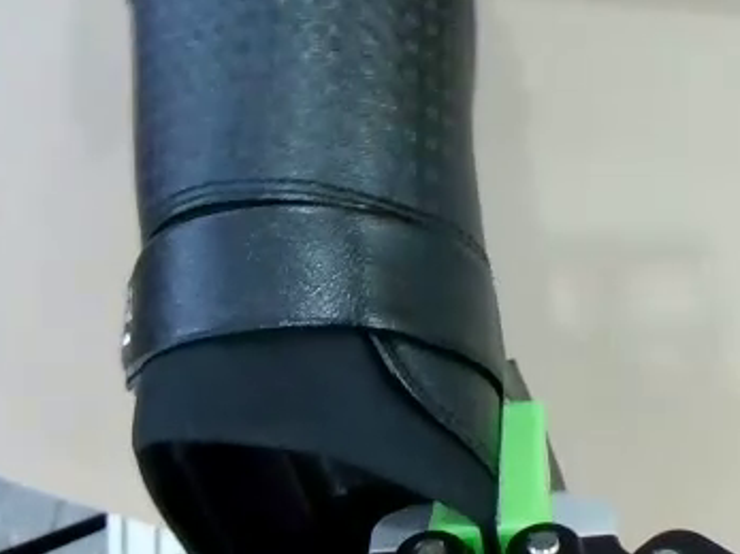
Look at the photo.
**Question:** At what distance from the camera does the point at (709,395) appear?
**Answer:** 12.4 in.

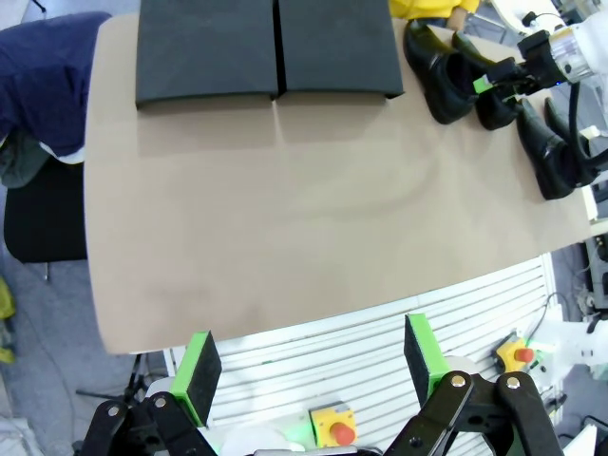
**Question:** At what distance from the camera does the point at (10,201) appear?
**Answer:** 31.2 in.

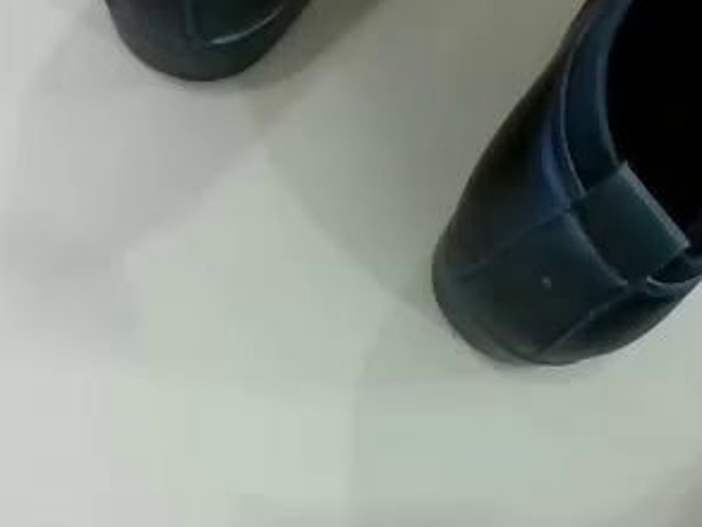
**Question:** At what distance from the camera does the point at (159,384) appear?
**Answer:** 10.1 in.

